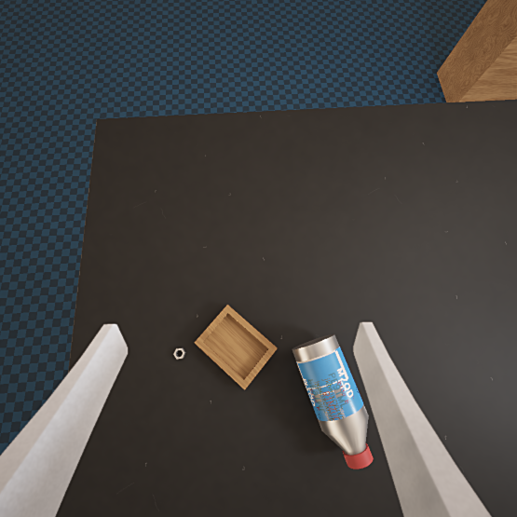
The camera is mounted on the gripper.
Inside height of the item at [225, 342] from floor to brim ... 0.4 inches
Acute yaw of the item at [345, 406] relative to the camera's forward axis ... 24 degrees
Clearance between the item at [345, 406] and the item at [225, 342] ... 0.7 inches
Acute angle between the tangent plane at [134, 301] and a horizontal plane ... 0 degrees
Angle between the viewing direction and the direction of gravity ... 17 degrees
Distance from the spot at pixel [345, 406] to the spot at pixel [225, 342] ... 6.3 inches
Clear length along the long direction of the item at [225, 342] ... 2.8 inches
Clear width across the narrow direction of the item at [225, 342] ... 1.9 inches
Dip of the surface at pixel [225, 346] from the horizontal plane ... 0 degrees
